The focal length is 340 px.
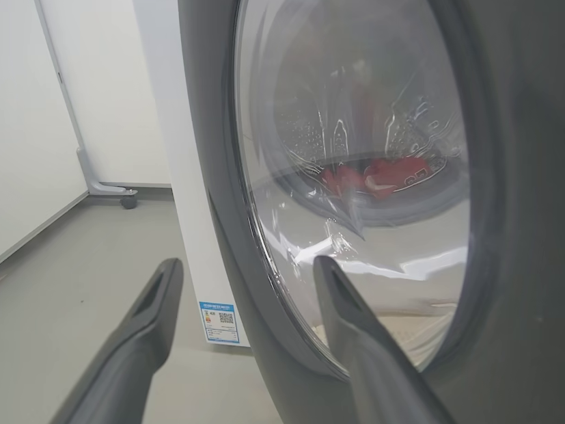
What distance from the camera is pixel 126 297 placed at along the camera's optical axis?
76.6 centimetres

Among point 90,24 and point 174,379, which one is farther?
point 90,24

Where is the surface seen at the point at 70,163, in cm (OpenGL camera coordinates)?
(-71.2, 16.3, -104.3)

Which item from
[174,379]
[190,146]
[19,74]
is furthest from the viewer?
[19,74]

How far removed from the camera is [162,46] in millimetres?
346

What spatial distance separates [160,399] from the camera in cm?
54.5

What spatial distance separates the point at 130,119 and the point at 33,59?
1.013ft

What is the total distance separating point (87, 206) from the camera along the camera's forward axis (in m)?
1.157

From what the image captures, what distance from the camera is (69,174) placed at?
104.3 centimetres

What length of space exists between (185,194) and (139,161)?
0.726m

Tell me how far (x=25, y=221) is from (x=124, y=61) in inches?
22.00

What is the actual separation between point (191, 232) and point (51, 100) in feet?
2.687

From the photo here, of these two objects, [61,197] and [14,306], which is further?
[61,197]

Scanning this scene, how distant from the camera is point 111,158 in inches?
42.75

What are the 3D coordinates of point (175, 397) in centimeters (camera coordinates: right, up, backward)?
(-18.1, -31.7, -55.1)

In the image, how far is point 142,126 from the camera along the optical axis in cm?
101.2

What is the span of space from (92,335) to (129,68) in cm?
72.8

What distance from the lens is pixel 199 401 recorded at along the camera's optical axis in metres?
0.549

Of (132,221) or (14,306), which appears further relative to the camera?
(132,221)

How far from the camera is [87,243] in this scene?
96.4 centimetres

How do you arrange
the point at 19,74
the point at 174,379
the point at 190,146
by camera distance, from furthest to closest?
the point at 19,74
the point at 174,379
the point at 190,146

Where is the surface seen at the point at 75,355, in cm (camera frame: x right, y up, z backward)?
(-41.3, -28.9, -62.3)

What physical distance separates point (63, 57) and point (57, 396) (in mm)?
916
